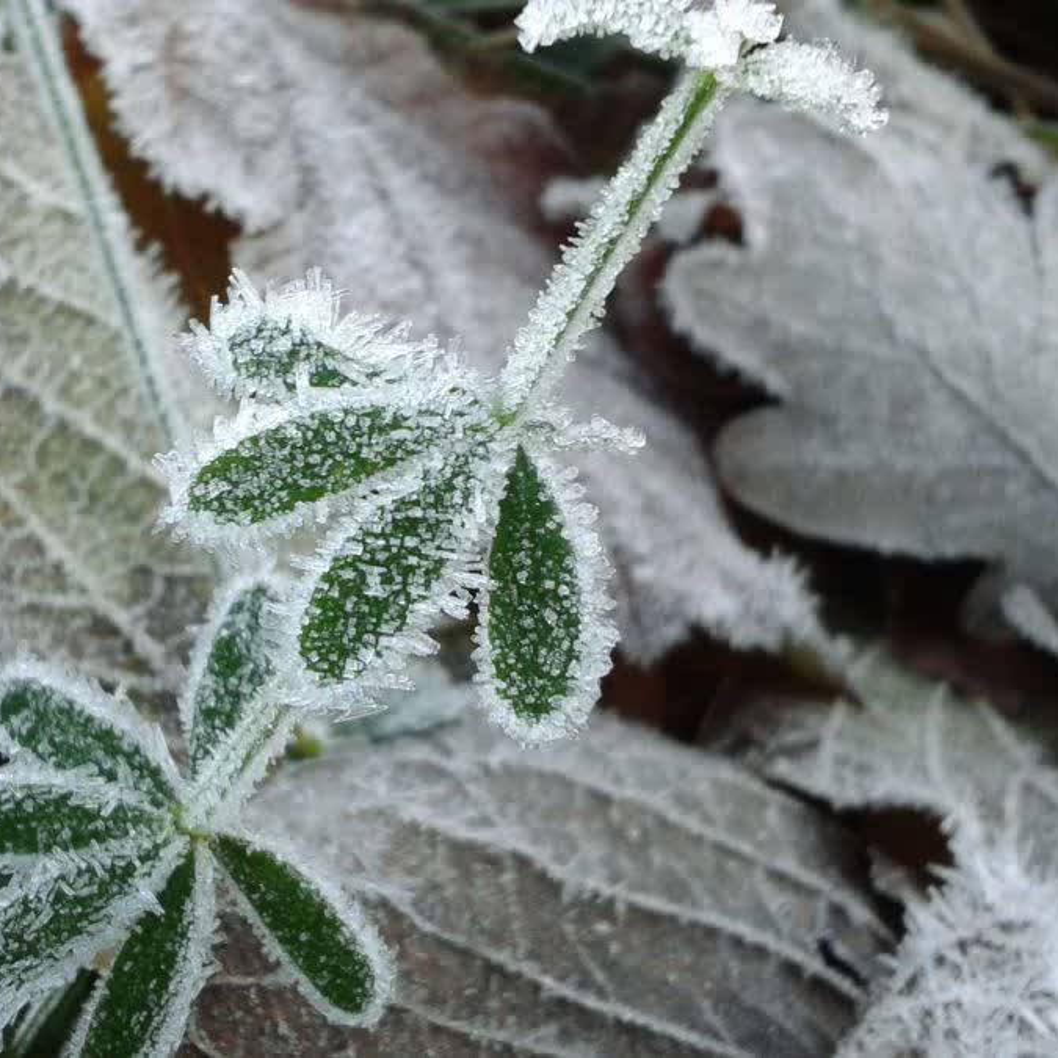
At full length, the green leaflet at (532,597) measures close to 1.3 centimetres.
Measured from the camera, the green leaflet at (532,597) is 11.1 centimetres away.
